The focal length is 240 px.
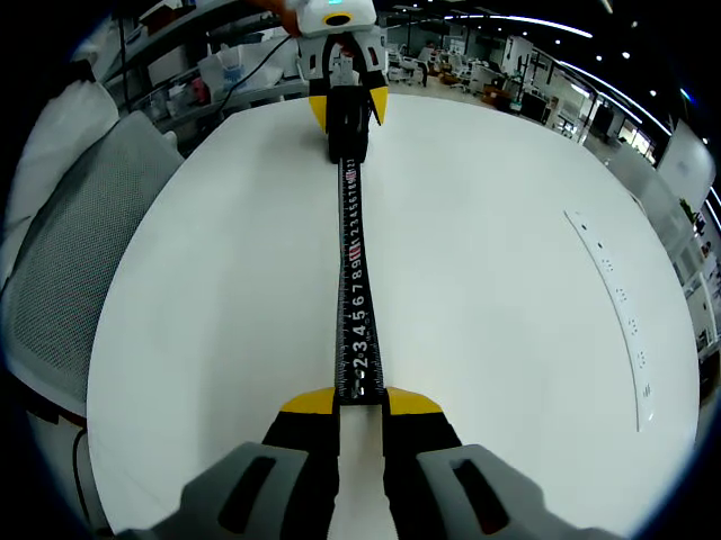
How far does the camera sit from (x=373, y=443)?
0.354ft

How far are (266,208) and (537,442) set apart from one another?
11.67 inches

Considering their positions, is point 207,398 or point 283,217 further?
point 283,217

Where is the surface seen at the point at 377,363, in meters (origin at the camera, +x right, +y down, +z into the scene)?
(0.007, 0.048, 0.125)

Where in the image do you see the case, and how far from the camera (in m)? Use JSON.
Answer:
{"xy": [346, 118], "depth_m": 0.204}

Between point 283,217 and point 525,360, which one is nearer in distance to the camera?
point 525,360

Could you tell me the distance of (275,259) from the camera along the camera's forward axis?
174 mm

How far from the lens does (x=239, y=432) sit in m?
0.11

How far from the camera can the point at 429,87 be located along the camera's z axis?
10.929 feet

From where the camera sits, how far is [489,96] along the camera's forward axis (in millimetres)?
3030

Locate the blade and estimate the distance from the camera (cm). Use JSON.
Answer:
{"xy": [353, 270], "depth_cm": 16.1}

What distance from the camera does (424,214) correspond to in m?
0.20

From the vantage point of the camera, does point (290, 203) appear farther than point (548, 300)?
Yes

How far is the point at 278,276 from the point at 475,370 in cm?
15.0

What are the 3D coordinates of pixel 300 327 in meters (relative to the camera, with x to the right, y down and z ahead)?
(-0.042, 0.033, 0.146)

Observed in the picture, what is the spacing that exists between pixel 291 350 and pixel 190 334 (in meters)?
0.08

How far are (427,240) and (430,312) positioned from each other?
64mm

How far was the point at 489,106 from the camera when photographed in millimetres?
3033

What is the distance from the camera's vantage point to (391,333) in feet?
0.48
